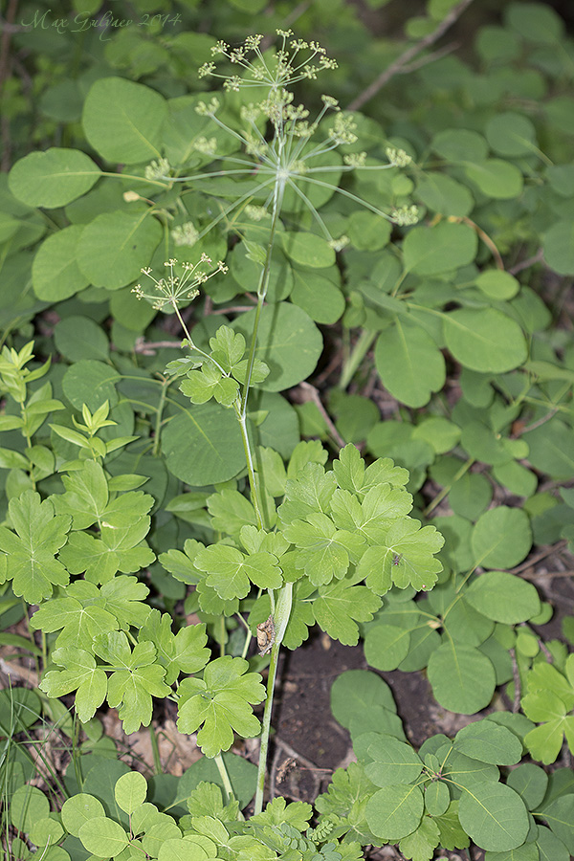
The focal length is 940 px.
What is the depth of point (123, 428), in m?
0.750
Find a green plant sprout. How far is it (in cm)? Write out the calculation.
Pixel: (276, 174)
Edges: (259, 811), (282, 31)
Size in the image = √((282 − 259)² + (811 − 31)²) = 780 px
Real size ≈ 57.6 cm
Depth = focal length × real size ÷ size in the image = 940 × 57.6 ÷ 780 = 69.4 cm
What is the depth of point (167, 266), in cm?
75.6
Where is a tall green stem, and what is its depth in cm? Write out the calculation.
Pixel: (253, 351)
Edges: (258, 523), (275, 179)
Size in the image = √((275 − 258)² + (523 − 179)²) = 344 px
Real size ≈ 24.6 cm
Depth = focal length × real size ÷ size in the image = 940 × 24.6 ÷ 344 = 67.2 cm
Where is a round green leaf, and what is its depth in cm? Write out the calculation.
Pixel: (53, 177)
Edges: (9, 185), (99, 168)
Size in the image = √((99 − 9)² + (185 − 168)²) = 92 px
Real size ≈ 7.6 cm
Depth = focal length × real size ÷ size in the image = 940 × 7.6 ÷ 92 = 77.7 cm
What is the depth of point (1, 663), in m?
0.736
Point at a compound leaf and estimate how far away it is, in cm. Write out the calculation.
Pixel: (220, 704)
Edges: (199, 744), (244, 660)
Size in the image = √((244 − 199)² + (744 − 660)²) = 95 px
Real size ≈ 6.2 cm
Depth = focal length × real size ÷ size in the image = 940 × 6.2 ÷ 95 = 61.3 cm
